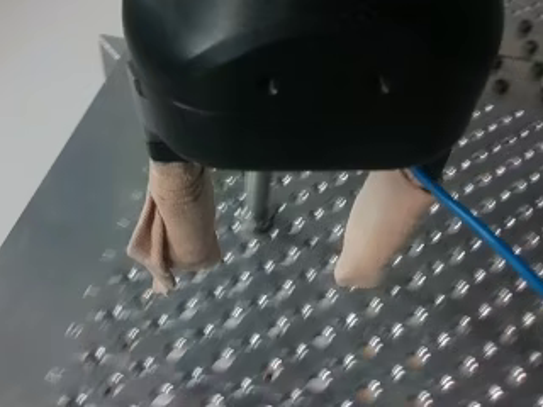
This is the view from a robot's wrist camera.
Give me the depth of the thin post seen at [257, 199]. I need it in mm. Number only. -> 245
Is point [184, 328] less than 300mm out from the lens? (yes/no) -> Yes
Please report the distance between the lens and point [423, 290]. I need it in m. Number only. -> 0.244
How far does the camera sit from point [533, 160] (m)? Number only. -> 0.316
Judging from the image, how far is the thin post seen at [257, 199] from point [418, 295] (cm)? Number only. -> 8.8
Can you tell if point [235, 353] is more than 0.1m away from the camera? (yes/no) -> Yes
